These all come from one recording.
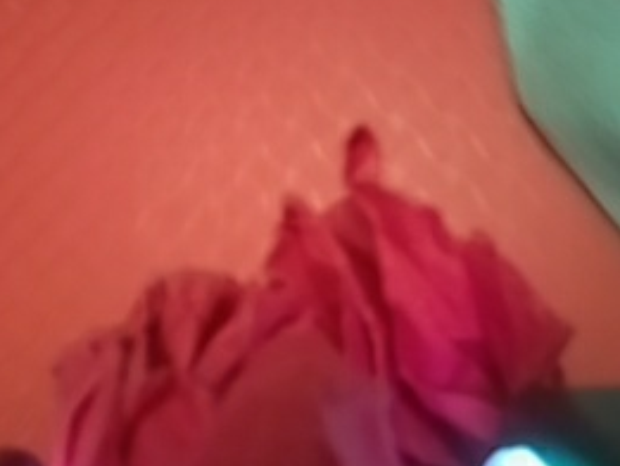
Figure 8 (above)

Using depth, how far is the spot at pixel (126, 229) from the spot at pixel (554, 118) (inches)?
3.8 inches
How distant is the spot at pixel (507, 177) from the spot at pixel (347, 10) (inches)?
2.0 inches
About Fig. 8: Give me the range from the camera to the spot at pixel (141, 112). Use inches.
7.0 inches
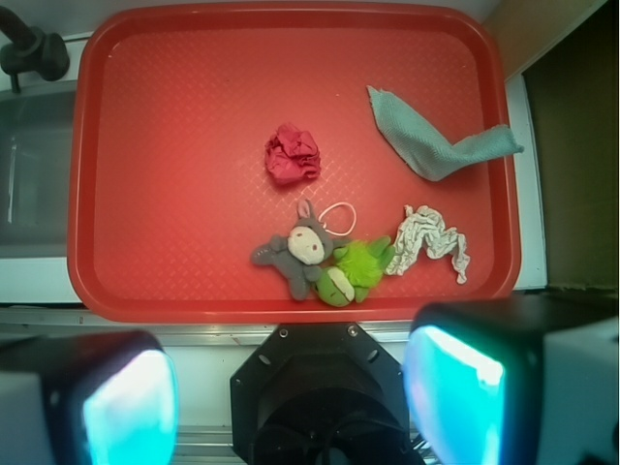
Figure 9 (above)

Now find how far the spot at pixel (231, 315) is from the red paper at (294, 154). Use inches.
5.7 inches
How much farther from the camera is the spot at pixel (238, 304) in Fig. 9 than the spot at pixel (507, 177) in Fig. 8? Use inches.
4.3 inches
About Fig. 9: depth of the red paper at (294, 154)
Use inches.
10.3 inches
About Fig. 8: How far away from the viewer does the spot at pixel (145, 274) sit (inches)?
6.9 inches
